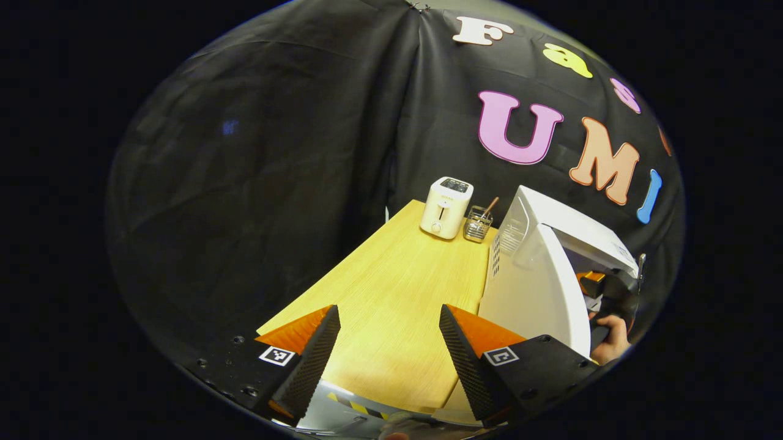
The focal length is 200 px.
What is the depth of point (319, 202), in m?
0.509
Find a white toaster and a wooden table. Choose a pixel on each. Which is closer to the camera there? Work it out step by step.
White toaster: at (446, 208), depth ≈ 55.2 cm
Wooden table: at (391, 293), depth ≈ 39.0 cm
Compare the depths: 39.0 < 55.2
Closer: wooden table
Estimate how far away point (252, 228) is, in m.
0.352
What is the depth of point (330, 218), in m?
0.558
